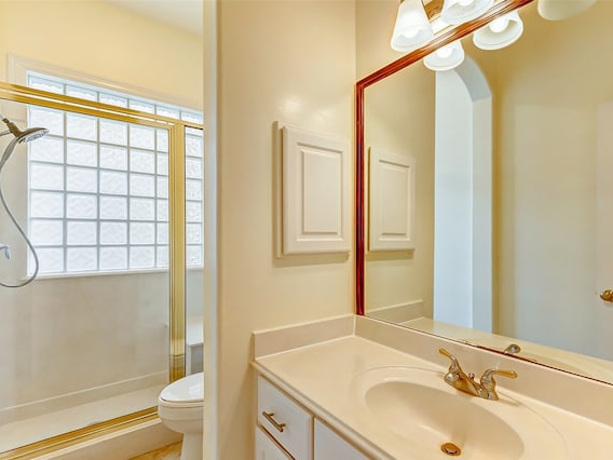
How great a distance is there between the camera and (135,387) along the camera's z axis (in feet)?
7.03

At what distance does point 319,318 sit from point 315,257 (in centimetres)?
24

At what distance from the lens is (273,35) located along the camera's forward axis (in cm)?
112

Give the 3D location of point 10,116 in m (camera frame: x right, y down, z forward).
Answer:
(-1.65, -0.63, 1.78)

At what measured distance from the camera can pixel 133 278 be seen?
2.23m

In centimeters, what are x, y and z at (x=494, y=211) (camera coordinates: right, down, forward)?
(57, -6, 91)

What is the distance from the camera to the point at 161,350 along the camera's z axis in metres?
2.20

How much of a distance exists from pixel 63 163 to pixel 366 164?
1981mm

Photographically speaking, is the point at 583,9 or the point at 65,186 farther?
the point at 65,186

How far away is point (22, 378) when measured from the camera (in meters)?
1.90

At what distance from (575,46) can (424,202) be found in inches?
23.2

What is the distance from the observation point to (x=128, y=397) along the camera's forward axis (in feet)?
6.78

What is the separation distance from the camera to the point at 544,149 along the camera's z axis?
794 millimetres

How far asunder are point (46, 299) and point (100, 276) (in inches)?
11.8

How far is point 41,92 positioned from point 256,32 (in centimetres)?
143

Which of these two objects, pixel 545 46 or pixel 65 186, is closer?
pixel 545 46

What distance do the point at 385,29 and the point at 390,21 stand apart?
3 cm

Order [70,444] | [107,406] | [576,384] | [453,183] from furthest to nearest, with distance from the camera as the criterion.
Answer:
1. [107,406]
2. [70,444]
3. [453,183]
4. [576,384]

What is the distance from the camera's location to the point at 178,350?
7.07 feet

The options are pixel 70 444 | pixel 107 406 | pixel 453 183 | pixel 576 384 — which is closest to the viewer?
pixel 576 384

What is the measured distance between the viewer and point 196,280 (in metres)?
2.33

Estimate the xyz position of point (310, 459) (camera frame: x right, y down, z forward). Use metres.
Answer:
(0.01, 0.58, 0.77)
